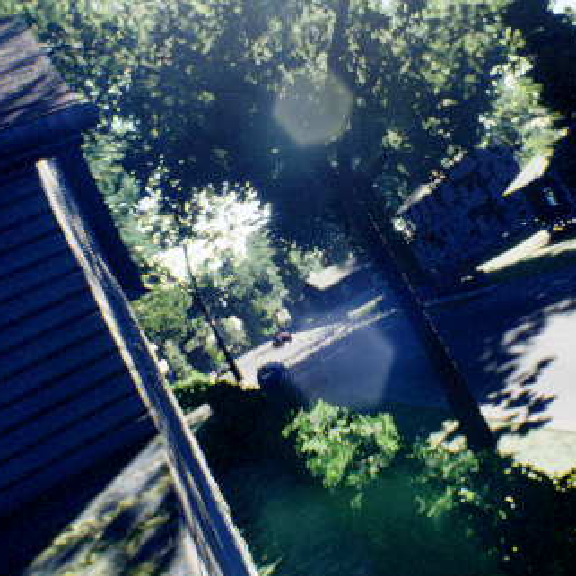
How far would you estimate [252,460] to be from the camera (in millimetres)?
24439

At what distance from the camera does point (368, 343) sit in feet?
128

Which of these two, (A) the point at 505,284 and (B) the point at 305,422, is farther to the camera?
(A) the point at 505,284

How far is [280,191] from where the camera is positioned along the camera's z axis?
45.4 m

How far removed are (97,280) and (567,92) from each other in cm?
3977

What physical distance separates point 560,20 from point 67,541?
43245mm

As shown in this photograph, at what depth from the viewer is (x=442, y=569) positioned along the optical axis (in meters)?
7.42

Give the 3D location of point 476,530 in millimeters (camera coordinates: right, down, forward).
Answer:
(2007, 2507, 6314)

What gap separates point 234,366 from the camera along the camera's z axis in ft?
203

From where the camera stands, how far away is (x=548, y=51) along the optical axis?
3615cm

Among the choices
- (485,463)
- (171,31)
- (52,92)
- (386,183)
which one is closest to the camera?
(52,92)

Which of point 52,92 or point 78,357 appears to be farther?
point 52,92

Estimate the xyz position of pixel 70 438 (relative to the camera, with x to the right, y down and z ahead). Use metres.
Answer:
(-1.51, 1.02, 4.31)

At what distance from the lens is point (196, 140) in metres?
39.5

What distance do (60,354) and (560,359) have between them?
48.5 feet

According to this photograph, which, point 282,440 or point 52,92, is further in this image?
point 282,440

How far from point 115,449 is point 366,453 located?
6.71 meters

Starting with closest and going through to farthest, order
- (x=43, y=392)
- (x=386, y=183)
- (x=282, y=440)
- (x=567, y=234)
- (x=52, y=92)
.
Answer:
(x=43, y=392), (x=52, y=92), (x=282, y=440), (x=567, y=234), (x=386, y=183)

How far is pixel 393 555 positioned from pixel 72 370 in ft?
22.6

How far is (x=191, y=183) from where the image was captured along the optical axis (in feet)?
126

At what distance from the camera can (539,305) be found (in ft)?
75.7

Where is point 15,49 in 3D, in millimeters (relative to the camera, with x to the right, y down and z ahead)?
(-3339, -2959, 6963)

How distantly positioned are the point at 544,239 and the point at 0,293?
44383 mm
